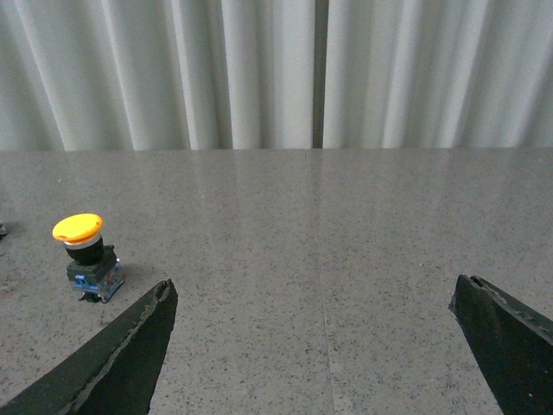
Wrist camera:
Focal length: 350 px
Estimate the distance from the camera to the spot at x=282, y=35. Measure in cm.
58.7 cm
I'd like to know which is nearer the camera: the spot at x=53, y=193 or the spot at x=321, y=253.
the spot at x=321, y=253
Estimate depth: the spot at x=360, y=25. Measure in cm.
58.1 cm
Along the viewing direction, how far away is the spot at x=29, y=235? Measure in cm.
41.3 cm
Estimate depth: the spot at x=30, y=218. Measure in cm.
44.9 cm
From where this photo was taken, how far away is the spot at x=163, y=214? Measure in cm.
45.2 cm
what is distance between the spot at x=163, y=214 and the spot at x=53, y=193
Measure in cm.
19.8 cm
